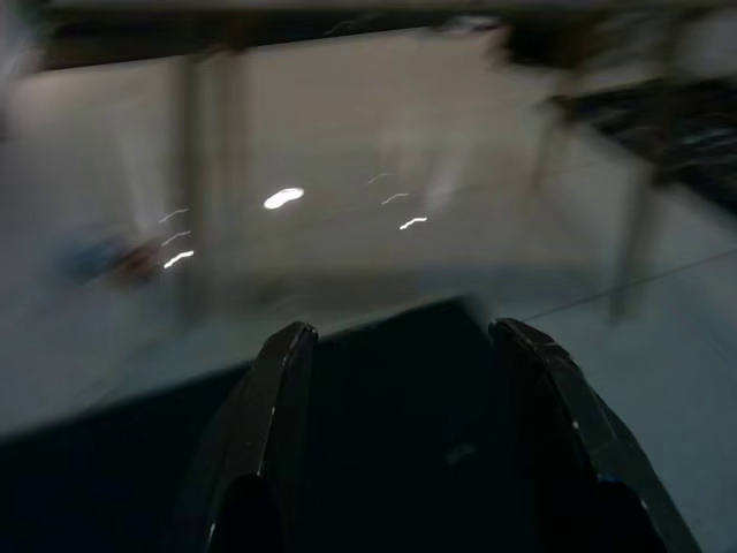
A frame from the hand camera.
Distance of the spot at pixel (100, 396) from camera < 48 cm?
(1) Yes
(2) No
(2) No
From this vantage point, how far off is the spot at pixel (174, 343)?
(1) 60.3 cm
(2) 101.4 cm
(2) 101.4 cm
Could you estimate how much farther the spot at pixel (29, 419) is from the camera than the spot at pixel (575, 418)?
(1) 81.1 cm
(2) 41.3 cm
(1) 81.1 cm
How far into the scene is the spot at pixel (591, 439), counting from the camera?
(1) 6.9 cm
(2) 4.6 cm
(1) 6.9 cm
Report the depth value at the spot at pixel (138, 379).
(1) 34.0 cm
(2) 56.8 cm
(3) 94.9 cm
(3) 94.9 cm
I want to know how far the spot at pixel (67, 381) is from the camera.
(1) 132.7 cm
(2) 93.9 cm
(3) 66.5 cm
(4) 47.1 cm
(2) 93.9 cm
